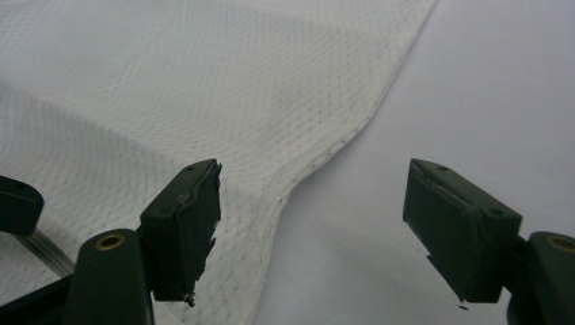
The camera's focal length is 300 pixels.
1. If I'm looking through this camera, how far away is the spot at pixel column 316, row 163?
Approx. 17.1 centimetres.
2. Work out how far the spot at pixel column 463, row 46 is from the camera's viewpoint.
Approx. 21.7 centimetres.
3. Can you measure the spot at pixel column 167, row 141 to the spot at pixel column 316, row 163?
Approx. 10.0 centimetres.
